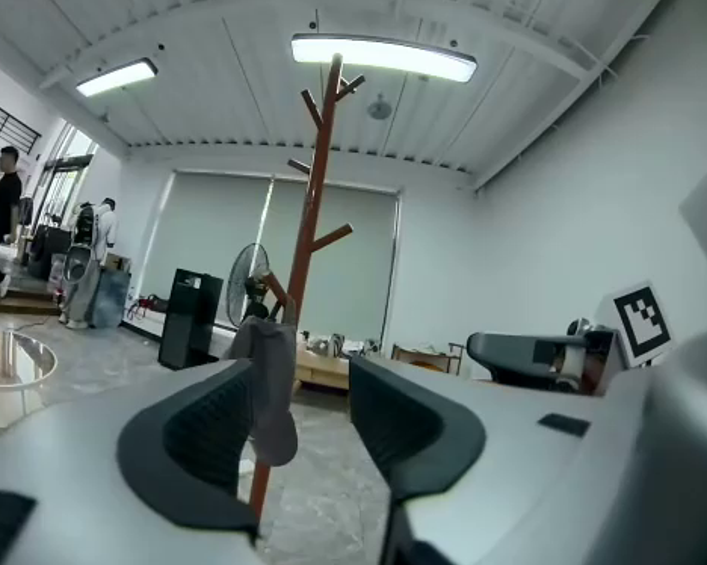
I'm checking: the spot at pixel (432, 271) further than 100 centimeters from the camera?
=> Yes.
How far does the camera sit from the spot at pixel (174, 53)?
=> About 100 centimeters.
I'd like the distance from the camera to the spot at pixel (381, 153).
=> About 263 centimeters.
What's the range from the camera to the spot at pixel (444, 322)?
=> About 273 centimeters.
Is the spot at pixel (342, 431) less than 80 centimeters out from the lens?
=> No.
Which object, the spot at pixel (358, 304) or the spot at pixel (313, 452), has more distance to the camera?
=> The spot at pixel (358, 304).
